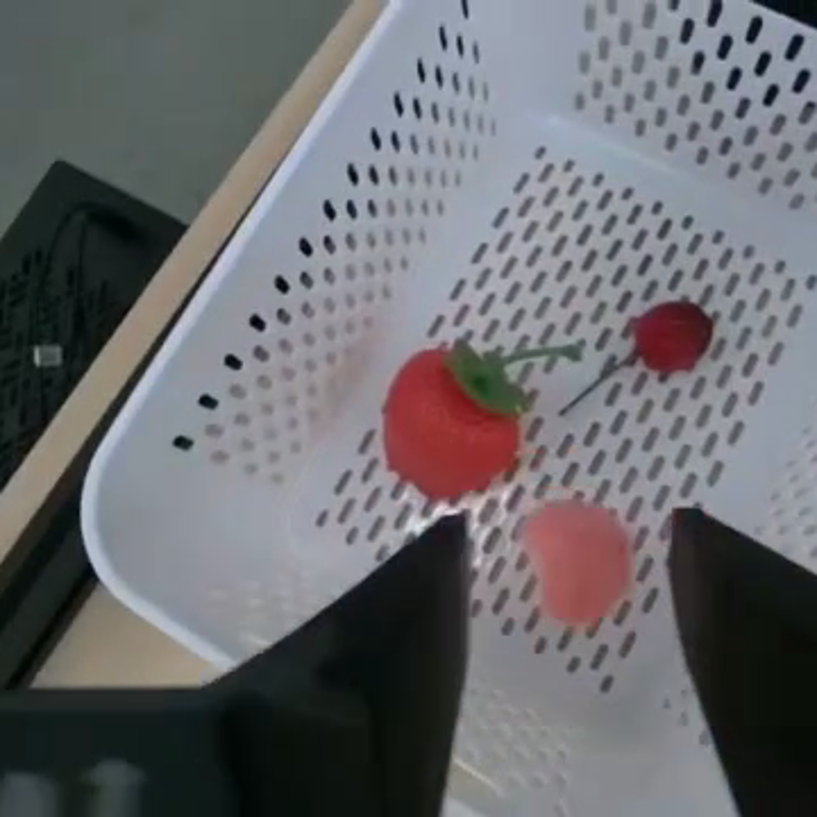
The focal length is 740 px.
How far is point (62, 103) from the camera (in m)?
1.176
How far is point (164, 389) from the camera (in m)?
0.160
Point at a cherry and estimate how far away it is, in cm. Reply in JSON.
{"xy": [675, 337], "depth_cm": 22.3}
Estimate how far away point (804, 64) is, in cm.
18.4
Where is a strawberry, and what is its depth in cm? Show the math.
Position in the image: (452, 425)
Edge pixels: (480, 490), (482, 356)
Apparent size = sqrt((482 - 480)^2 + (490 - 356)^2) = 134 px
Physical size: about 3.8 cm
Depth = focal length * physical size / apparent size = 740 * 3.8 / 134 = 21.0 cm
